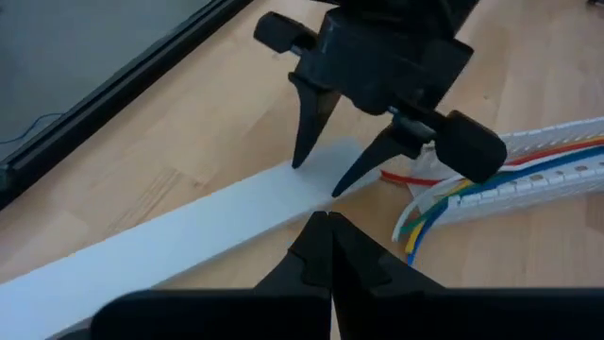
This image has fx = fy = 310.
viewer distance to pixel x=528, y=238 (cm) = 24
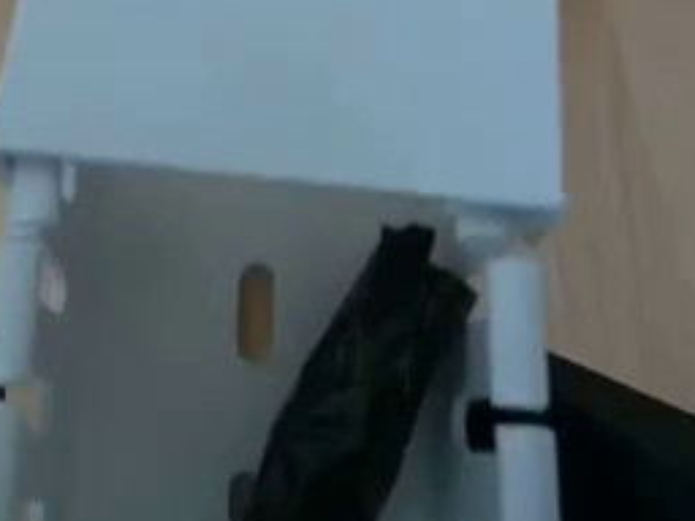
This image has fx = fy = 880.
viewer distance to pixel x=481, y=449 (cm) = 9
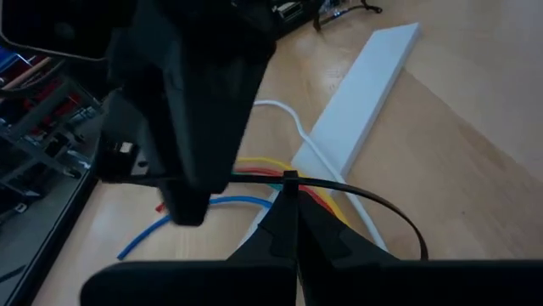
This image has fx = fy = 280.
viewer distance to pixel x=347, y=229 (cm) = 7
